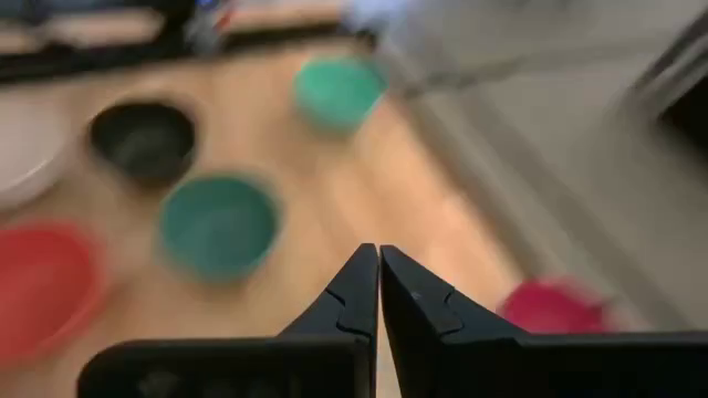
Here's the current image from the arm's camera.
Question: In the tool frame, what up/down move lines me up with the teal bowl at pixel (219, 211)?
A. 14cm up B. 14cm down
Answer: B.

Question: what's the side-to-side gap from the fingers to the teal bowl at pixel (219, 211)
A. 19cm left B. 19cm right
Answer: A.

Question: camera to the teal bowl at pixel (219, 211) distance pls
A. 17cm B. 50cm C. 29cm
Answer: B.

